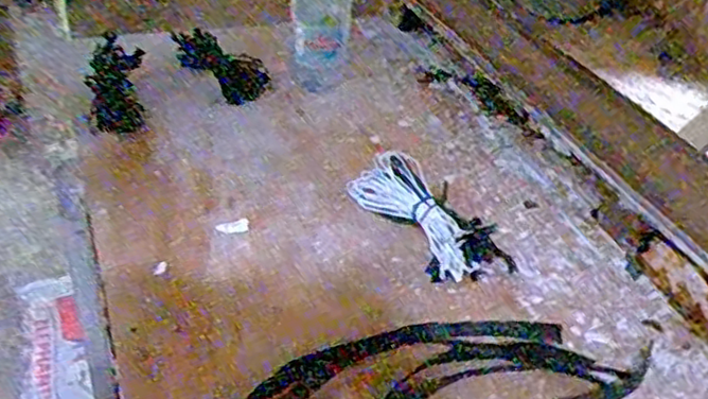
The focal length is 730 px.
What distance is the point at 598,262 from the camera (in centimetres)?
65.7

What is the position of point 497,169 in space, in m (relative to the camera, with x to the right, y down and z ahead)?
(0.149, -0.031, 0.761)

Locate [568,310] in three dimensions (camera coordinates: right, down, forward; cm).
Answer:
(17.8, 9.2, 60.8)

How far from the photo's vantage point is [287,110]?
2.613ft

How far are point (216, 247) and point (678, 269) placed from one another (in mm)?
389

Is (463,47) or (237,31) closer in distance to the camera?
(237,31)

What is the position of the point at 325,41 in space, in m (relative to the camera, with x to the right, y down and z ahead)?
(-0.033, -0.183, 0.854)

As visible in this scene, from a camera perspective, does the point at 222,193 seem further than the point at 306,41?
No

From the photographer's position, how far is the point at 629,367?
0.565 metres

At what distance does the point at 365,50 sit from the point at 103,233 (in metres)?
0.405

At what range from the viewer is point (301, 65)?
87.3 cm

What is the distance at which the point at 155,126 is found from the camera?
0.766 metres

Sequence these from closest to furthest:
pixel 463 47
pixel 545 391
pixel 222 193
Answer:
pixel 545 391
pixel 222 193
pixel 463 47

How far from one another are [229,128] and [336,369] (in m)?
0.347

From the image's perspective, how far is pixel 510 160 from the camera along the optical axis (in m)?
0.773

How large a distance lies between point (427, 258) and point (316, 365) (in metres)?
0.158

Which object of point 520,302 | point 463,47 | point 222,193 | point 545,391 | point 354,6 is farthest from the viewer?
point 463,47

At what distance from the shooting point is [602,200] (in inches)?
28.19

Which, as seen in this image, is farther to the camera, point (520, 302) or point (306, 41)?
point (306, 41)

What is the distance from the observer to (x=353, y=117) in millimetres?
809

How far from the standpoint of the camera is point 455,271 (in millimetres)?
603

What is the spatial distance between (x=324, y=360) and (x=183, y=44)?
0.467 meters

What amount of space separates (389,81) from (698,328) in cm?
49.4
